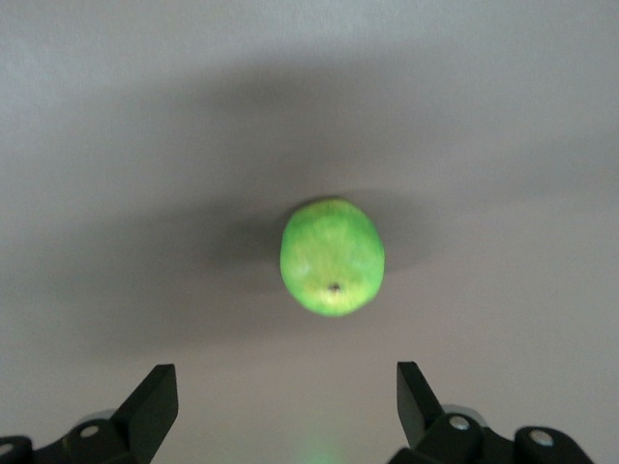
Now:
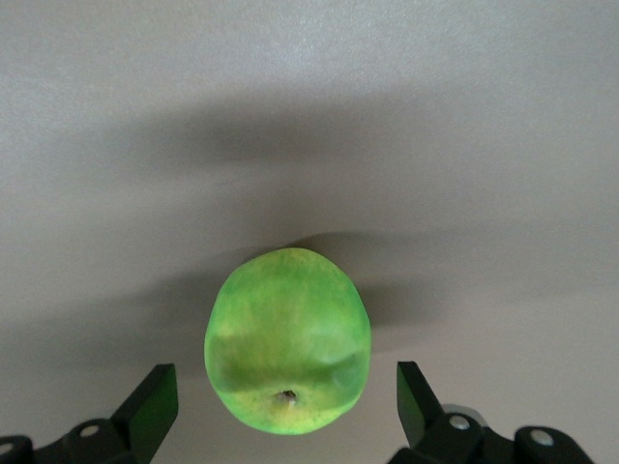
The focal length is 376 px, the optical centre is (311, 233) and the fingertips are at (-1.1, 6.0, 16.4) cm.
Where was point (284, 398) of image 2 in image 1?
[333, 290]
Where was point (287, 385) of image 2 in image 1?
[335, 280]
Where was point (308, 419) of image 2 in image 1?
[347, 303]
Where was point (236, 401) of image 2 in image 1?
[303, 289]
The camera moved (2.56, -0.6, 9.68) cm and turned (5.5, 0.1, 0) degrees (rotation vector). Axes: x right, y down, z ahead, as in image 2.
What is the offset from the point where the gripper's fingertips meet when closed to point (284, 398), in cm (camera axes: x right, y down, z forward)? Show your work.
Match in image 1: (333, 290)
Lens distortion: small
Without the rotation = (333, 290) rotated by (-5.5, -0.1, 0) degrees = (333, 328)
Parallax in y = 328 - 398 = -70 px
Pixels from centre = 328 - 233 = 95 px
Depth = (focal length * move down - pixels from centre * move ahead) / parallax = (376 * (-0.6) - 95 * 9.68) / (-70) = (-225.6 - 919.6) / (-70) = -1145.2 / (-70) = 16.4 cm
Right of the camera = (x - centre x) * depth / focal length = (284 - 311) * 16.4 / 376 = -1.2 cm
Down from the camera = (y - centre y) * depth / focal length = (398 - 233) * 16.4 / 376 = 7.2 cm
From the fingertips = (right, down, depth) - fingertips = (-1.2, 7.2, 16.4) - (-1.1, 6.0, 16.4) = (-0.1, 1.2, 0.0) cm
Between the fingers? maybe
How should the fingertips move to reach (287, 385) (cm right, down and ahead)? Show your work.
Match in image 1: (335, 280)
Lens distortion: small
Without the rotation = (335, 280) rotated by (-5.5, -0.1, 0) degrees = (335, 317)
Parallax in y = 317 - 385 = -68 px
Pixels from centre = 317 - 233 = 84 px
Depth = (focal length * move down - pixels from centre * move ahead) / parallax = (376 * (-0.6) - 84 * 9.68) / (-68) = (-225.6 - 813.12) / (-68) = -1038.72 / (-68) = 15.3 cm
Right of the camera = (x - centre x) * depth / focal length = (287 - 311) * 15.3 / 376 = -1.0 cm
Down from the camera = (y - centre y) * depth / focal length = (385 - 233) * 15.3 / 376 = 6.2 cm
From the fingertips = (right, down, depth) - fingertips = (-1.0, 6.2, 15.3) - (-1.1, 6.0, 16.4) = (0.1, 0.2, -1.1) cm
Between the fingers? yes
